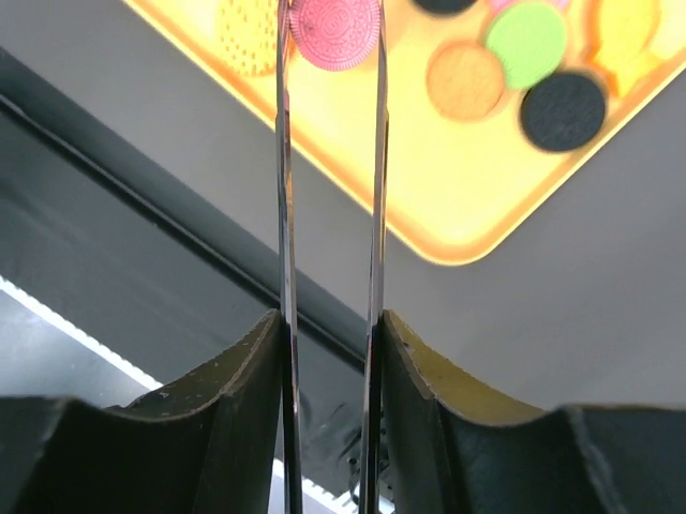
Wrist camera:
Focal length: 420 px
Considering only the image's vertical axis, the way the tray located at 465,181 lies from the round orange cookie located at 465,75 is down.
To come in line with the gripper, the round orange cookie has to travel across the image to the left.
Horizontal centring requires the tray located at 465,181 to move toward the left.
